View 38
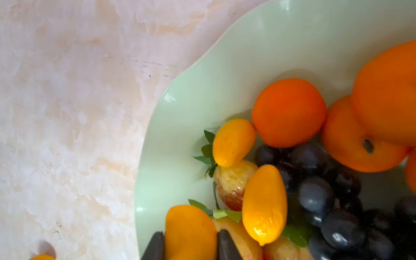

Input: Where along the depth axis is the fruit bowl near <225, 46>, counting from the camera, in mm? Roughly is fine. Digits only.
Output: 115
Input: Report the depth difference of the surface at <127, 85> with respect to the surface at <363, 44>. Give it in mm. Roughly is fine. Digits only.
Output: 112
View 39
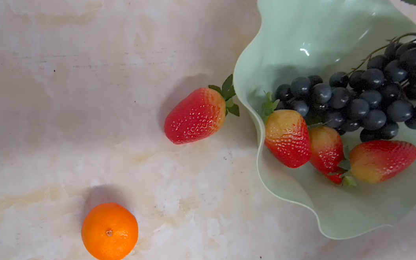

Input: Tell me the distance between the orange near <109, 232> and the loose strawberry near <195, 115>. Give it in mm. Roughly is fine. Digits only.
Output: 115
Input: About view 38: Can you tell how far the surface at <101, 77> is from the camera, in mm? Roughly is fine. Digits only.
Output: 232
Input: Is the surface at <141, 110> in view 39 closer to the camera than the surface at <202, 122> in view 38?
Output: no
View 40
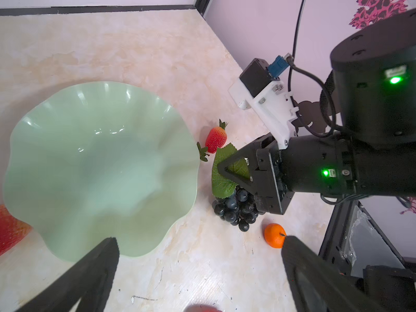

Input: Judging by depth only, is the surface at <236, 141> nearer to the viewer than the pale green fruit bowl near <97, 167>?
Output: no
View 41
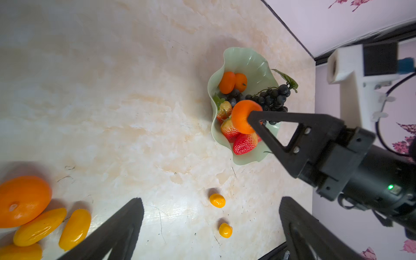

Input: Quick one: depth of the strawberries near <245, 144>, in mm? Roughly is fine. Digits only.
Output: 286
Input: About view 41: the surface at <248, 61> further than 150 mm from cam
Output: yes
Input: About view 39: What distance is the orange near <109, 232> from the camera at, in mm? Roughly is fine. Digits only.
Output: 183
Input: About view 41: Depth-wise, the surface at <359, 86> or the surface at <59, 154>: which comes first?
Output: surface at <359, 86>
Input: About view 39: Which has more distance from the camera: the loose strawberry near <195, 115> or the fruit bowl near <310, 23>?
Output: fruit bowl
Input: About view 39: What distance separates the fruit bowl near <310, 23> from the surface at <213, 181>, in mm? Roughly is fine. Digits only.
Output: 180
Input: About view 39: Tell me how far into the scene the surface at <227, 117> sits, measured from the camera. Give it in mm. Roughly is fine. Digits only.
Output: 280
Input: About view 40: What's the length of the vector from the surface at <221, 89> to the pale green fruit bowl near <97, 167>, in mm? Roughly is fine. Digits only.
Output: 345
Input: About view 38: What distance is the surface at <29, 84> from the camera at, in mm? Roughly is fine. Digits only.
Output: 283
